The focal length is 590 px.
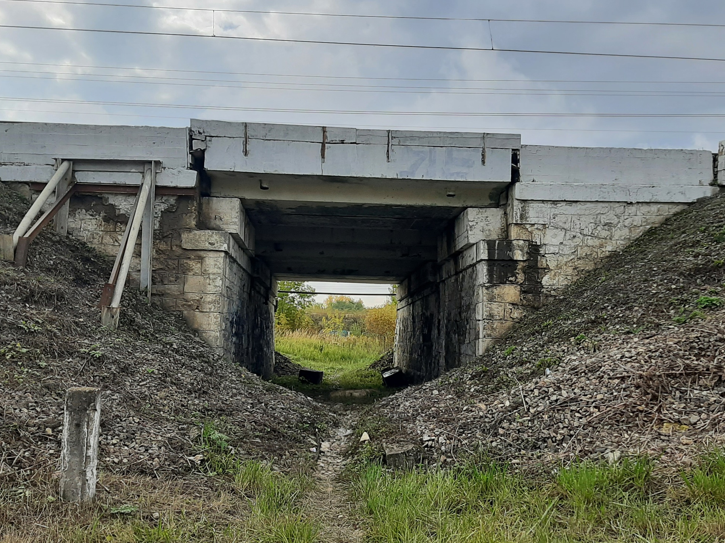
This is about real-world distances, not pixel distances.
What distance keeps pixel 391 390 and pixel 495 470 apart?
8.01 metres

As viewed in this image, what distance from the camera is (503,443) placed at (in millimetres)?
5200

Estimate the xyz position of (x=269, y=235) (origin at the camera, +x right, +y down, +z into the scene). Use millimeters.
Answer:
(-1992, -762, 12419)

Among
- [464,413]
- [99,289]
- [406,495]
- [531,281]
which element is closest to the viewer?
[406,495]

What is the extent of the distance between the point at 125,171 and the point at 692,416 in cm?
783

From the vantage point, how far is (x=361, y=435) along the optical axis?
642cm

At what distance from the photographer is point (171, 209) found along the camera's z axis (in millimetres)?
8749

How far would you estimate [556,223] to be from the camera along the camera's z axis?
934cm

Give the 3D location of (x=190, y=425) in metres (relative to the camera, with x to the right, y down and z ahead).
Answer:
(-1.61, 1.45, 5.42)

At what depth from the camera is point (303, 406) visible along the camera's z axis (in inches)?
298

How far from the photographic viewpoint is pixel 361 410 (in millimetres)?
8679

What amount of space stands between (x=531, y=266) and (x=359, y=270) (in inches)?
270

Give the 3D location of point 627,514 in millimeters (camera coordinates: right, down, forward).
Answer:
(1642, 1516, 3751)

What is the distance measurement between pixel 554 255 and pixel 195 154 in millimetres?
5753

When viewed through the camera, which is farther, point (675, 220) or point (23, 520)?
point (675, 220)

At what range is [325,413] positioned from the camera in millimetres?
7758

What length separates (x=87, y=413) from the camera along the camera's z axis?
12.1ft

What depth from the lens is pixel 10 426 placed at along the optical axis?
4.33 meters

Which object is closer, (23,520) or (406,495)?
(23,520)

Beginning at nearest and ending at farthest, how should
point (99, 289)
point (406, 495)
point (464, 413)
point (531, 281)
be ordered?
point (406, 495)
point (464, 413)
point (99, 289)
point (531, 281)

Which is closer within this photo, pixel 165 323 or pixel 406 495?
pixel 406 495

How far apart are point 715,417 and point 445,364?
663 cm

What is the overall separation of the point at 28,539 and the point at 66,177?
6.74 metres
